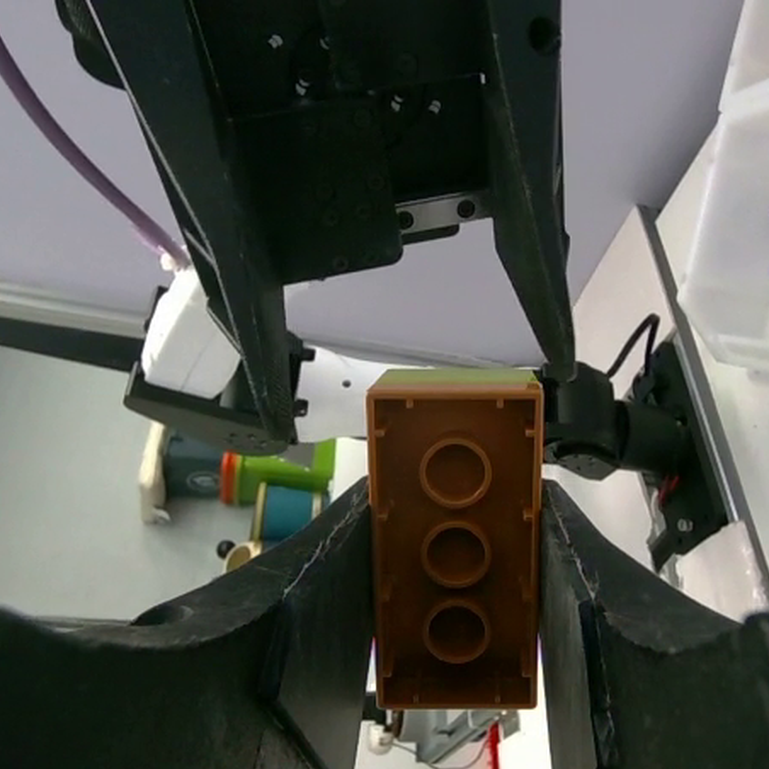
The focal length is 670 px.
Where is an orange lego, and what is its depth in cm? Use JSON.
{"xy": [458, 432], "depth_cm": 12.3}
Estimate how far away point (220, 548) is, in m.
2.595
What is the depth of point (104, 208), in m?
0.711
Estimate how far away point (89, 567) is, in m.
2.448
